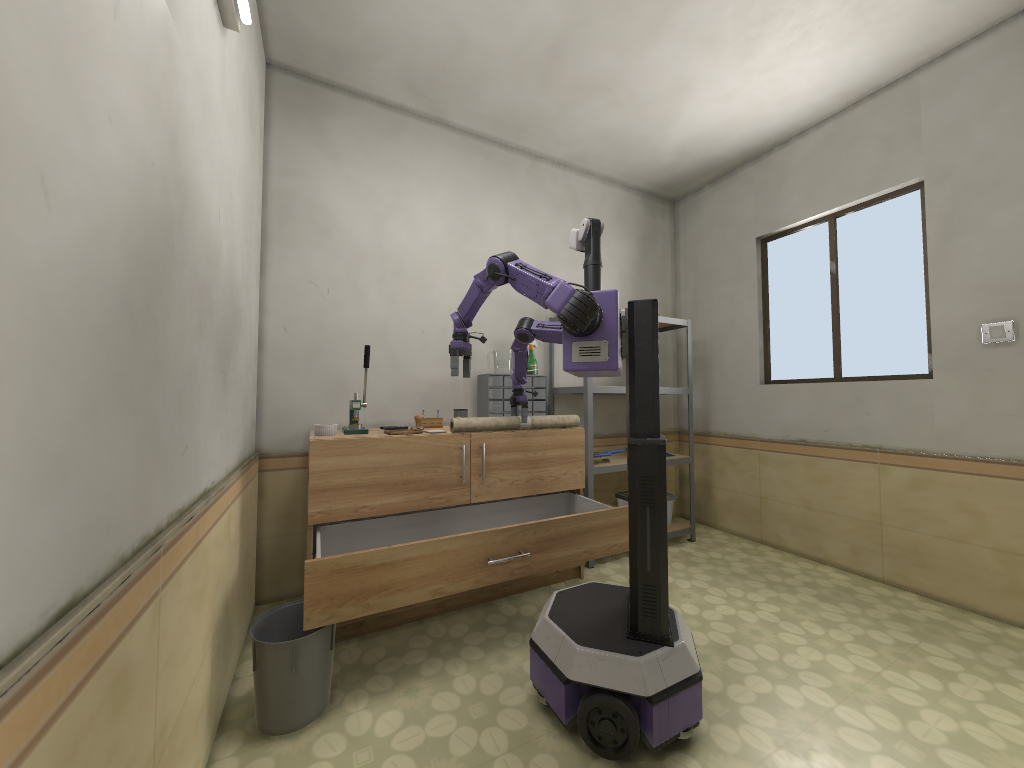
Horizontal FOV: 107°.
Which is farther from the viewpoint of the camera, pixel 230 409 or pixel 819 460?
pixel 819 460

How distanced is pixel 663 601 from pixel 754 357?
2.05 meters

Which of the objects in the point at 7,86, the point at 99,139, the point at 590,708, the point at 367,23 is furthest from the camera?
the point at 367,23

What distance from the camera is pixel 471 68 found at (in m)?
1.88

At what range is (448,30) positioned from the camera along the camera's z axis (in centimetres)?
168.5

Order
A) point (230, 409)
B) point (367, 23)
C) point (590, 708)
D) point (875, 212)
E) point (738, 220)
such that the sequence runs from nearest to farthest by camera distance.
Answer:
1. point (590, 708)
2. point (230, 409)
3. point (367, 23)
4. point (875, 212)
5. point (738, 220)

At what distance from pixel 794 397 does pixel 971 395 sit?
28.00 inches

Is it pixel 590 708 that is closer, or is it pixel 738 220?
pixel 590 708

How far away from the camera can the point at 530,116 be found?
2.20m

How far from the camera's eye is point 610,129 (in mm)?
2303

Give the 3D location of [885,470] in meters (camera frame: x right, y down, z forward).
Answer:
(1.931, 0.447, 1.949)

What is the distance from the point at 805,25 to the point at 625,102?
0.79 m

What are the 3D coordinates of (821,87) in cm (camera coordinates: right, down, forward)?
(163.6, -156.8, 199.3)

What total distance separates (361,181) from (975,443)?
10.516 ft

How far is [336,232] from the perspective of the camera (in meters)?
1.96

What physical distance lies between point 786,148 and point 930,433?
185.3cm

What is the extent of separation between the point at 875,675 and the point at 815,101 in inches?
107.12

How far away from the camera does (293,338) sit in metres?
1.85

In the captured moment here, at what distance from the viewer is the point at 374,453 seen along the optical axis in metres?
1.53

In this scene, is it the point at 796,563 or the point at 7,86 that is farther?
the point at 796,563

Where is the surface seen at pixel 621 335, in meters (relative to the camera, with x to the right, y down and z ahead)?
(0.350, -0.155, 1.204)

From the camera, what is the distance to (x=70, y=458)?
1.451ft

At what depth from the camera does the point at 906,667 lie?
1.34 meters
